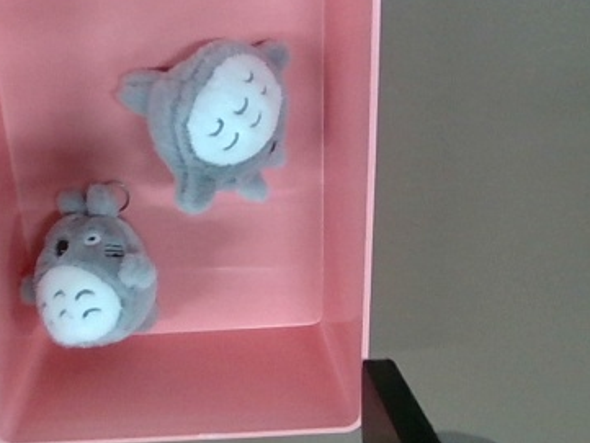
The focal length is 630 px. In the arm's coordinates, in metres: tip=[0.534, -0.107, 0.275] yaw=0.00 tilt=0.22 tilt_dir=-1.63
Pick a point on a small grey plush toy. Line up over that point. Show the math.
Small grey plush toy: pixel (214, 110)
Going straight down, the gripper lands at: (196, 128)
Gap right in the picture ≈ 0.011 m
Gap up in the picture ≈ 0.010 m
Picture right, in the arm's axes = (cos(yaw), sin(yaw)) = (cos(0.00), sin(0.00)) = (1.000, 0.000)
Picture up, in the arm's axes = (-sin(yaw), cos(yaw)) = (0.000, 1.000)
Move = gap right × picture right + gap up × picture up = 0.011 × (1.000, 0.000) + 0.010 × (0.000, 1.000) = (0.011, 0.010) m
New position = tip + move = (0.534, -0.107) + (0.011, 0.010) = (0.545, -0.097) m
Length of the move = √(0.011² + 0.010²) = 0.015 m
Lined up to begin with (within 0.02 m)? 0.015 < 0.02, so yes
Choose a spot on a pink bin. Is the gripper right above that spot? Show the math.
Pink bin: pixel (25, 15)
Going straight down, the gripper lands at: (196, 128)
Gap right in the picture ≈ -0.112 m
Gap up in the picture ≈ 0.055 m
Picture right, in the arm's axes = (cos(yaw), sin(yaw)) = (cos(0.00), sin(0.00)) = (1.000, 0.000)
Picture up, in the arm's axes = (-sin(yaw), cos(yaw)) = (0.000, 1.000)
Move = gap right × picture right + gap up × picture up = -0.112 × (1.000, 0.000) + 0.055 × (0.000, 1.000) = (-0.112, 0.055) m
New position = tip + move = (0.534, -0.107) + (-0.112, 0.055) = (0.422, -0.052) m
Length of the move = √((-0.112)² + 0.055²) = 0.125 m
Lined up (within 0.02 m)? 0.125 ≥ 0.02, so no
